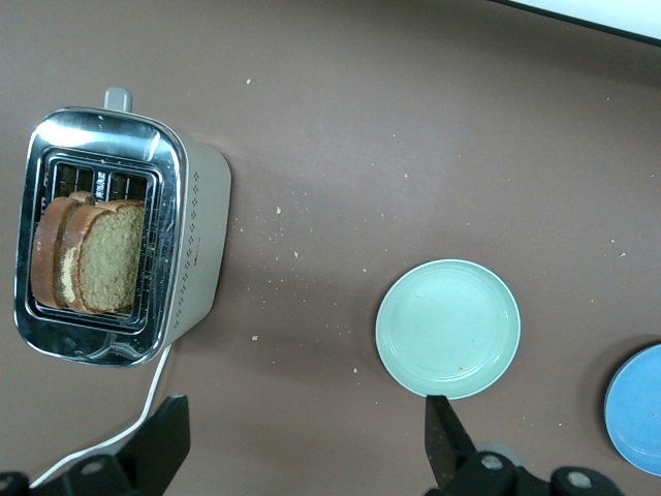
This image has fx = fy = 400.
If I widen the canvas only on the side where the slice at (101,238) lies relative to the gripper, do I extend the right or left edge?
left
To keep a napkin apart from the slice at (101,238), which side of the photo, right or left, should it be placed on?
right
